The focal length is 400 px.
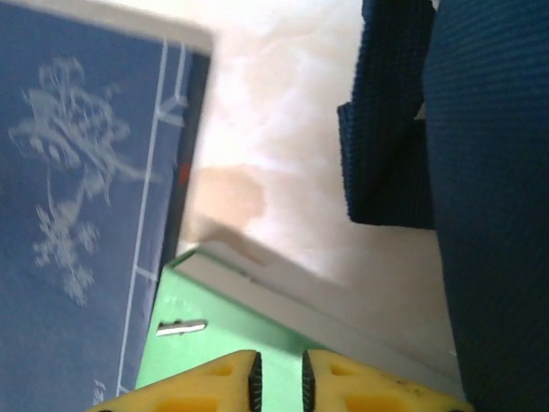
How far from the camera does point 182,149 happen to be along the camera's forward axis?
116mm

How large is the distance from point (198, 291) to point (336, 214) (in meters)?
0.04

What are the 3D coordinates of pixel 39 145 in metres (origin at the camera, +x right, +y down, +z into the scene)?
(-0.081, -0.021, 0.136)

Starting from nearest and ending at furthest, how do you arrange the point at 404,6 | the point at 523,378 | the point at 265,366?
the point at 523,378, the point at 404,6, the point at 265,366

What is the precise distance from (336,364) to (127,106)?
0.09m

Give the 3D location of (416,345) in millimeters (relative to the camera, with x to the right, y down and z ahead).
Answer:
(38, 37, 102)

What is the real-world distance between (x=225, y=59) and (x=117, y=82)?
0.04m

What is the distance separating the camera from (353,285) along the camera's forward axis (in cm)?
10.7

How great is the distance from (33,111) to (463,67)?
0.13 m

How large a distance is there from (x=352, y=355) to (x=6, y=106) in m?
0.14

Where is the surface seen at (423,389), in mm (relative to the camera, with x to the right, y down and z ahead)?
(27, 33, 69)

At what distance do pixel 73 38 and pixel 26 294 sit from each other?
9.9 centimetres

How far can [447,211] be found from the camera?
6.6cm

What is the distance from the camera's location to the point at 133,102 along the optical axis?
0.386 ft

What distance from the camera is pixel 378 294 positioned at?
0.342 feet

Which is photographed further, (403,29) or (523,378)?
(403,29)

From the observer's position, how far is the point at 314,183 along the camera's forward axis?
0.11 meters

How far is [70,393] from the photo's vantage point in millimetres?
157

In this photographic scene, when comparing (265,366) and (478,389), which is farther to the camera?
(265,366)

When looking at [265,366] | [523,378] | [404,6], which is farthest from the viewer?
[265,366]

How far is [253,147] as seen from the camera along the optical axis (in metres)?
0.11

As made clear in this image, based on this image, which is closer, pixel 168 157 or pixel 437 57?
pixel 437 57

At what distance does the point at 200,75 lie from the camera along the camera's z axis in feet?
0.37
